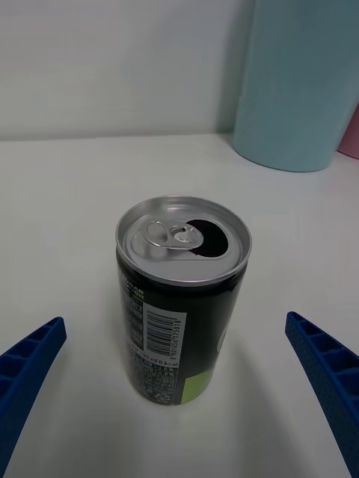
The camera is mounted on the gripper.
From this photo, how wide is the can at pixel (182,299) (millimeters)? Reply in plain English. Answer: The can at pixel (182,299) is approximately 47 millimetres in width.
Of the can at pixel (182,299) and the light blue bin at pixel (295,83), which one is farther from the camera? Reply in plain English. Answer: Between the light blue bin at pixel (295,83) and the can at pixel (182,299), the one lying at greater depth is the light blue bin.
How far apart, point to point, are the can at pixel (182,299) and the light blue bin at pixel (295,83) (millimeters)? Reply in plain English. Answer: The Euclidean distance from the can at pixel (182,299) to the light blue bin at pixel (295,83) measures 329 millimetres.
